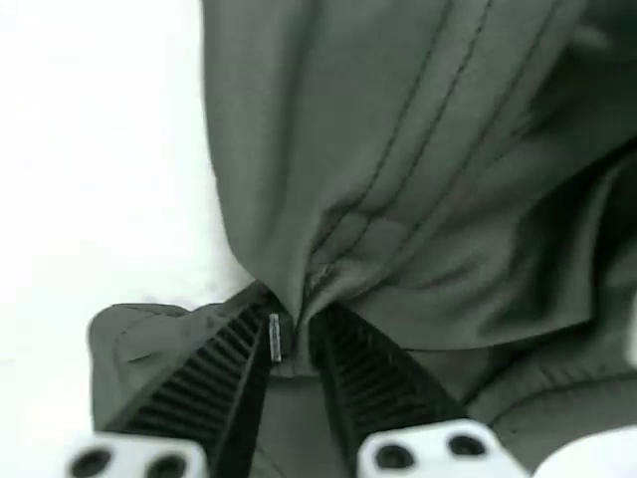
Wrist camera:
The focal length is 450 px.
> Estimate how far from the lens the spot at pixel column 107, row 123 is. [cm] No need to be exact. Write numbers in words.
seventeen centimetres
> What's the as-the-crow-flies distance from the spot at pixel column 313, row 62 to the spot at pixel column 425, row 345, in cm? No need to be exact. Write numbers in words.
ten centimetres
> What depth would a depth sensor at the camera report for the spot at pixel column 585, row 447, in cm? No need to be exact. Write numbers in words.
eighteen centimetres
> What is the Euclidean distance between the spot at pixel column 107, row 123 and the spot at pixel column 29, row 246, in cm? No need to be exact. Write numbers in words.
six centimetres
> What is the true 3D distance from the spot at pixel column 455, row 323 to the spot at pixel column 585, row 447, in cm? No need to be exact. Write numbers in words.
nine centimetres
> Estimate depth: the spot at pixel column 313, row 62. [cm] No need to be exact. Write numbers in words.
thirteen centimetres
